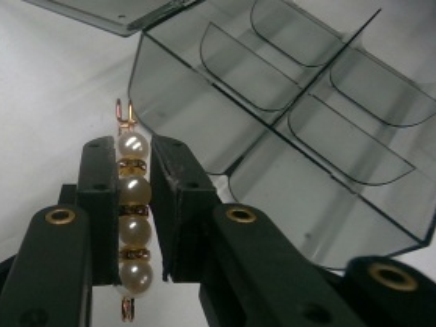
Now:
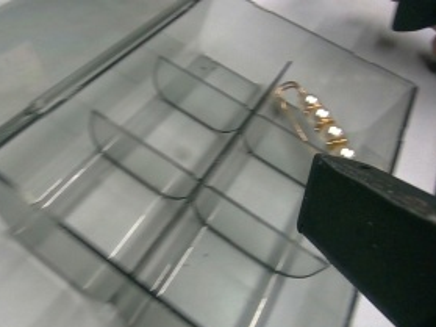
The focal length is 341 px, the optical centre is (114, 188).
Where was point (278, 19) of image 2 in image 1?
out of view
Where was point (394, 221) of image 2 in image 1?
on the gripper
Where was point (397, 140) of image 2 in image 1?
out of view
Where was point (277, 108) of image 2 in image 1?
[358, 55]
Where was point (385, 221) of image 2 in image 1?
on the gripper
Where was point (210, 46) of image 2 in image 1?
out of view
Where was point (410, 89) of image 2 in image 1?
out of view
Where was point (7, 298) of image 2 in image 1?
hidden
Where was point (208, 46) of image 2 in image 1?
out of view
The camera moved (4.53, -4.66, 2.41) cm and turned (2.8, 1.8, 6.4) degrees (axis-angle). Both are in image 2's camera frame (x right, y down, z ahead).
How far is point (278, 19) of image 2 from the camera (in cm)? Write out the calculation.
Match in image 1: out of view, so can't triangulate
Depth ≈ 19.1 cm
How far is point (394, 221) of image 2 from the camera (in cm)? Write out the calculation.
Match in image 1: it moves with the camera, so can't triangulate
Depth ≈ 6.1 cm
